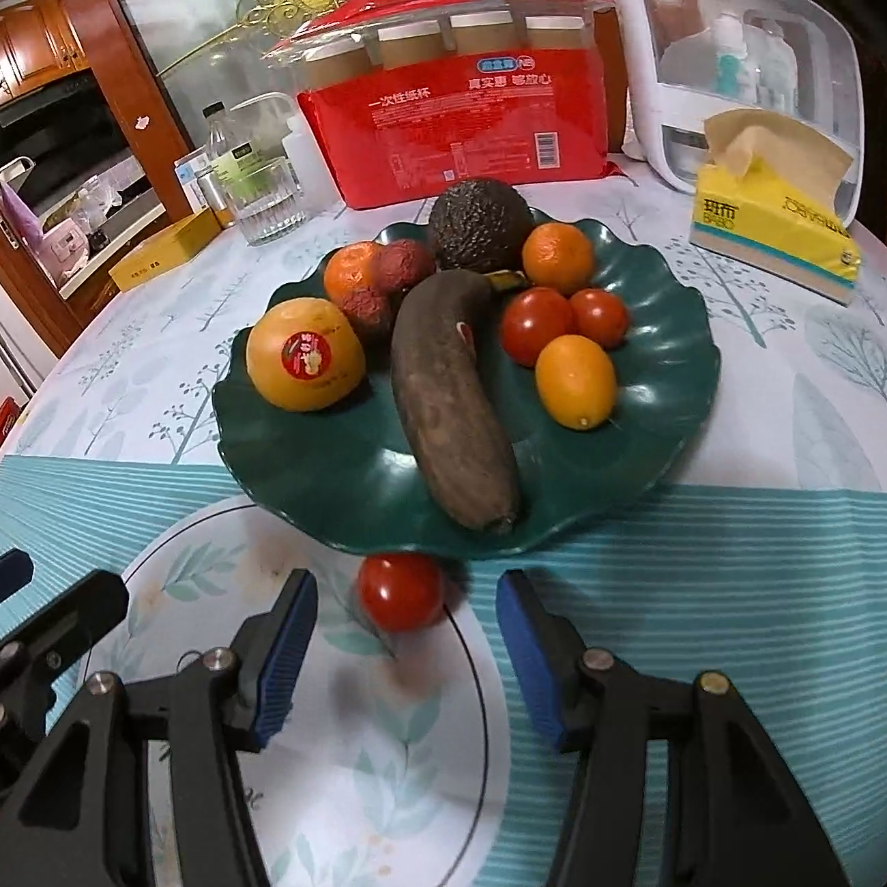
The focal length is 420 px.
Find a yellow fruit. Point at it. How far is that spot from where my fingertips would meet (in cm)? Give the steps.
Where the fingertips would meet: at (410, 584), depth ≈ 12.9 cm
Yellow fruit: at (303, 352), depth ≈ 16.1 cm
Ahead = object depth − fingertip depth = 16.1 − 12.9 = 3.2 cm
Right of the fingertips ≈ -4.3 cm
Down from the fingertips ≈ -8.4 cm
Straight-line distance = √(ahead² + right² + down²) = √(3.2² + (-4.3)² + (-8.4)²) = 10.0 cm
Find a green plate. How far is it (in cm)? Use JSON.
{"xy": [338, 472], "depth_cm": 16.4}
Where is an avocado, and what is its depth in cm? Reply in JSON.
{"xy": [482, 223], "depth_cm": 18.8}
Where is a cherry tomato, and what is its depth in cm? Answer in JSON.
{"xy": [539, 315], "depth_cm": 15.6}
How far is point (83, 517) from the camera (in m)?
0.215
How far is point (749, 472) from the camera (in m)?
0.124
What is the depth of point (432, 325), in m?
0.153
